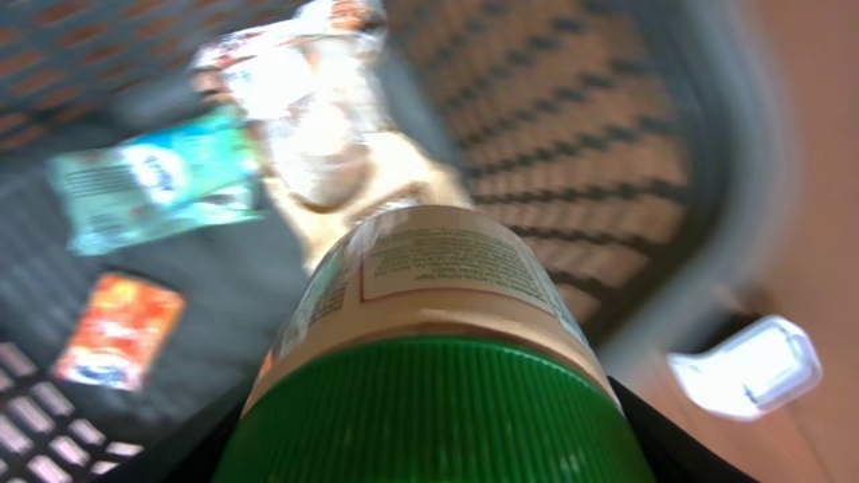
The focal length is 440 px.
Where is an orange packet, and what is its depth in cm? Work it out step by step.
Location: (132, 313)
Edge pixels: (95, 384), (146, 282)
Span in pixels = sqrt((146 - 95)**2 + (384 - 282)**2) = 114 px
True span ~ 7.5 cm
Distance = focal length * true span / span in pixels = 440 * 7.5 / 114 = 28.9 cm
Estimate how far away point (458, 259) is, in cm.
8.0
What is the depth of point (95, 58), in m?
0.26
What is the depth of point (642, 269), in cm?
21.3
